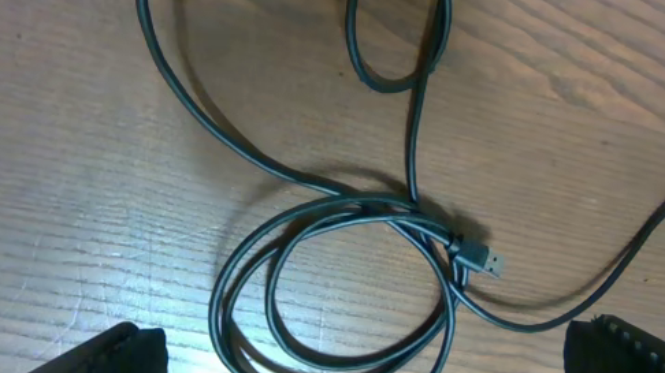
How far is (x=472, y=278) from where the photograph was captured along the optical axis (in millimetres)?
249

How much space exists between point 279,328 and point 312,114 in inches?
4.31

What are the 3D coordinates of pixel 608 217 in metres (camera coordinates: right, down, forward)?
(0.172, 0.020, 0.264)

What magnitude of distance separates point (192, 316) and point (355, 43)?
0.155 metres

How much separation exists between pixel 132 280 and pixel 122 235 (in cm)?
2.2

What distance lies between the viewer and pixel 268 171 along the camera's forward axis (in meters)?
0.218

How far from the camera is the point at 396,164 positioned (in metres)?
0.232

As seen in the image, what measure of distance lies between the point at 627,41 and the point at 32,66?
311 mm

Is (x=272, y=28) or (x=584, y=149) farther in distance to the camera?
(x=584, y=149)

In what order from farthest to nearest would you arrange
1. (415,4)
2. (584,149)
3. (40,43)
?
(584,149), (415,4), (40,43)

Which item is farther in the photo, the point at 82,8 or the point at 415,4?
the point at 415,4

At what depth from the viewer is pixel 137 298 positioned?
0.213 metres

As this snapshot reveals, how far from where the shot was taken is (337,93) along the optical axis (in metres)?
0.222

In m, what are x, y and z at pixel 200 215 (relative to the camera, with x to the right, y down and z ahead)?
(-0.062, 0.014, 0.215)

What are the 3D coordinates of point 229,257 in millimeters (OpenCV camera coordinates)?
(-50, 34, 219)

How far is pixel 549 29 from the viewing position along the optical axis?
24.2 cm

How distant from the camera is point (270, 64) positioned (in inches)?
8.41

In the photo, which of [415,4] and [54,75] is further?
[415,4]

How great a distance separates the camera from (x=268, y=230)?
0.720 ft

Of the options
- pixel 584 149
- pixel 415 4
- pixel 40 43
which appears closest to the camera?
pixel 40 43

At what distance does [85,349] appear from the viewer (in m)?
0.079

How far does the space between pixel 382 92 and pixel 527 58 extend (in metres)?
0.088

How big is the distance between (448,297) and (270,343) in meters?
0.097
